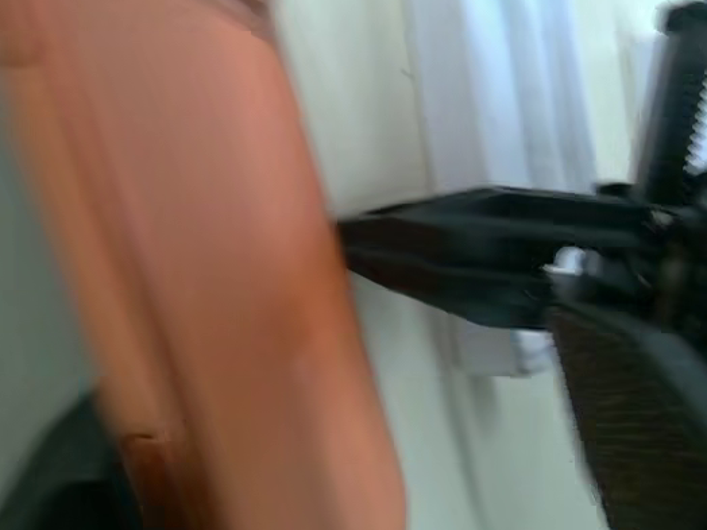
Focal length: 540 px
1. Say how far the point at [381, 358] is from the point at [700, 12]. Give it in cm.
~11.9 centimeters
2. For this photo, is the point at [478, 394] or the point at [244, 60] closer to the camera?
The point at [244, 60] is closer to the camera.
3. Is the point at [332, 494] or the point at [700, 12] the nearer one?
The point at [332, 494], I think.
4. Give the depth of the point at [286, 38] relative to the camera. Give it in cm.
The depth is 13.1 centimeters.
